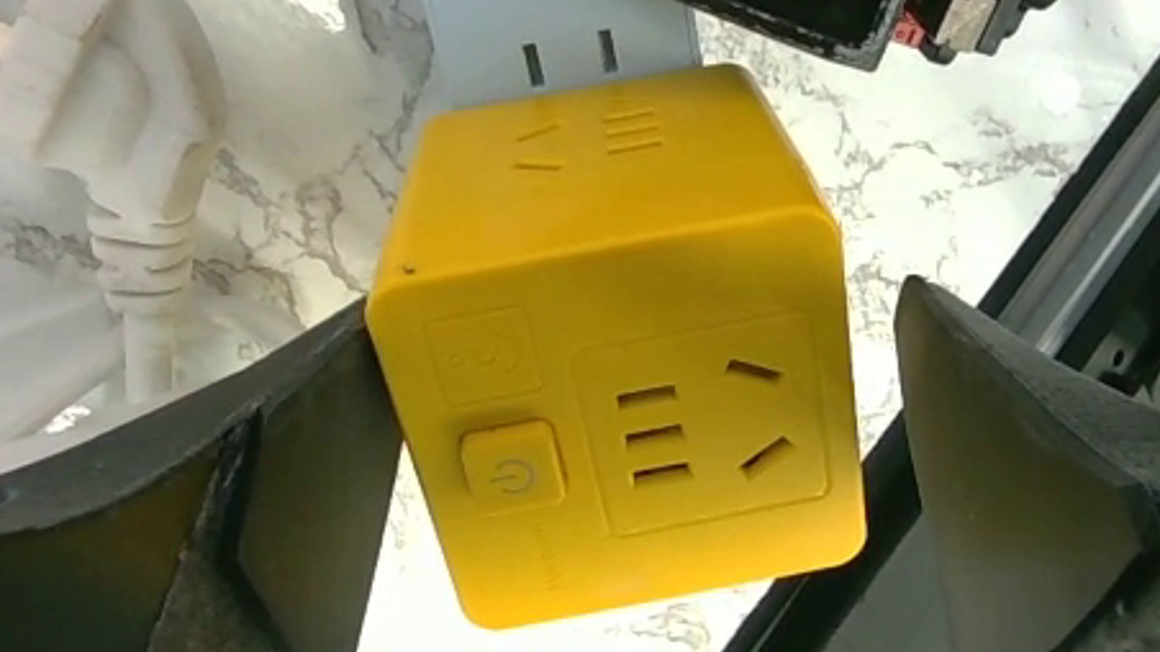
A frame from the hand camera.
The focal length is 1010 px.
How long is the yellow cube adapter @ (612, 319), as best you can tell? Answer: approx. 3.0 inches
What is the distance between the camera and the white plug @ (98, 85)? Answer: approx. 5.4 inches
check: width of the yellow cube adapter @ (612, 319) < 0.9 inches? (Y/N) Answer: N
the depth at the yellow cube adapter @ (612, 319)? Answer: approx. 4.7 inches
